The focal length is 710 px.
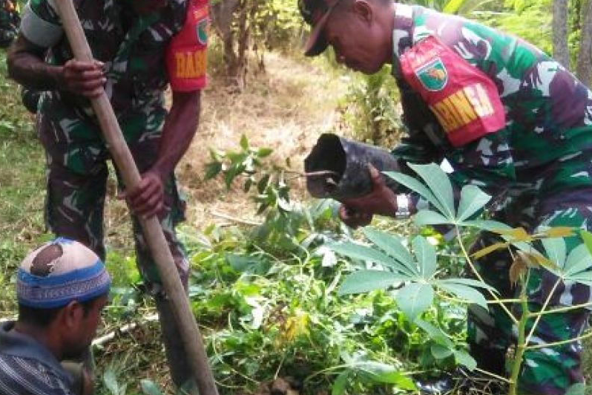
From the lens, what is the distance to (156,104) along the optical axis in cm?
258

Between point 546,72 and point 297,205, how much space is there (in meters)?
1.75

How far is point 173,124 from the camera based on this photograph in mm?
2453

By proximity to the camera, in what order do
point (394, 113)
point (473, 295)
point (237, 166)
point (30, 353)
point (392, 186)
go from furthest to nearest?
1. point (394, 113)
2. point (237, 166)
3. point (392, 186)
4. point (30, 353)
5. point (473, 295)

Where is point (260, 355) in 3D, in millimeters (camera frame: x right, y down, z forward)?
(-136, 601, 2729)

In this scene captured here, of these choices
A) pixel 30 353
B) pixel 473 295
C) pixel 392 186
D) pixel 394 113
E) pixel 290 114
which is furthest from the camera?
pixel 290 114

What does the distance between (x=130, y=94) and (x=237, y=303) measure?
39.7 inches

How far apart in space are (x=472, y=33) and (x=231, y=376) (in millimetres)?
1514

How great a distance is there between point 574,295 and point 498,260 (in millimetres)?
491

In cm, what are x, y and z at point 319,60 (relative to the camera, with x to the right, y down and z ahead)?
(23, -136, 702)

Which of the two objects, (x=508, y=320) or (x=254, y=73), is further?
(x=254, y=73)

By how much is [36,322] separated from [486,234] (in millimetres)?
1573

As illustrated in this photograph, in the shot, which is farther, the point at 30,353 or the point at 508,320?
the point at 508,320

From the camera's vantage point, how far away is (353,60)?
2179 mm

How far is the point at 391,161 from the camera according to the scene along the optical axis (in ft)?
7.79

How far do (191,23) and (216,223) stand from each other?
6.32 feet

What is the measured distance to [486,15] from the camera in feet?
18.4

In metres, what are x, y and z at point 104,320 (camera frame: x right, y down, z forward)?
(-0.84, 0.54, 3.11)

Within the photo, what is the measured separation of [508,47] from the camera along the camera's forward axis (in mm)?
2143

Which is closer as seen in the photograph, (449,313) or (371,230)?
(371,230)

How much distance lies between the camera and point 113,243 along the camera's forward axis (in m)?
4.04

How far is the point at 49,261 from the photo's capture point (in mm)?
1684

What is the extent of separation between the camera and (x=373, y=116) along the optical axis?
5.20 metres
